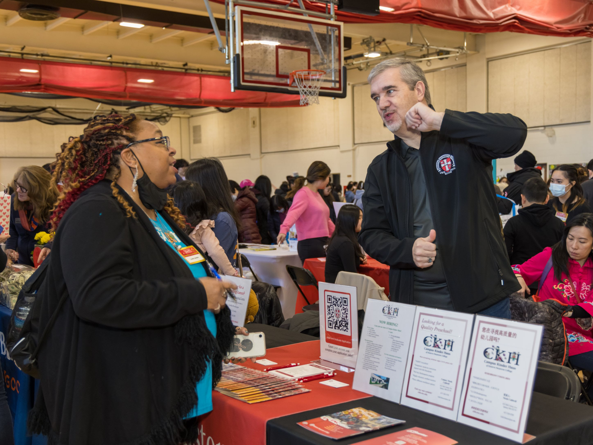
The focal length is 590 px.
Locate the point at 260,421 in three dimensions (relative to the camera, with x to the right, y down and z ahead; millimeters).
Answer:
(-90, 495, 1466)

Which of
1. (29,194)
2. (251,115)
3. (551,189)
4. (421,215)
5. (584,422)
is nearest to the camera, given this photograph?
(584,422)

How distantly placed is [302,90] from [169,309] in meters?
4.59

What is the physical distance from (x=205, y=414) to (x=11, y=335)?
0.66 meters

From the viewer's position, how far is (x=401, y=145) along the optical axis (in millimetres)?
1754

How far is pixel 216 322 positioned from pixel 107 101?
12.0 m

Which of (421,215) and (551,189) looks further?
(551,189)

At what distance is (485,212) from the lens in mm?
1649

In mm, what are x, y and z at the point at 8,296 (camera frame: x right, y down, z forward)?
(-1548, 398, 3254)

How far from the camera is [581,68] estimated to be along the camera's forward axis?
35.3 feet

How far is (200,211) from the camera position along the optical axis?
3073 mm

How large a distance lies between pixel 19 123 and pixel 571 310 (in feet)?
66.9

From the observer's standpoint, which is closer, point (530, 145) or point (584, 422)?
point (584, 422)

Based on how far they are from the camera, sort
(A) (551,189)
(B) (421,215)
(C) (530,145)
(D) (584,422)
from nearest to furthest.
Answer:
(D) (584,422)
(B) (421,215)
(A) (551,189)
(C) (530,145)

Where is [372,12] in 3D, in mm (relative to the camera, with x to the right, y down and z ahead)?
(661, -1817, 5064)

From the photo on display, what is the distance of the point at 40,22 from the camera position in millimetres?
11666

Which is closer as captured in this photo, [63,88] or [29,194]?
[29,194]

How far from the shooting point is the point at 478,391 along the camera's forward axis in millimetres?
1271

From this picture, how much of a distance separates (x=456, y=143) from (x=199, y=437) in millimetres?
1147

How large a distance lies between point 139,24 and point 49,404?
8279mm

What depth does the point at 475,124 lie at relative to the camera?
1.52m

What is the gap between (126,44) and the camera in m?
12.5

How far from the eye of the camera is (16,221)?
4.04m
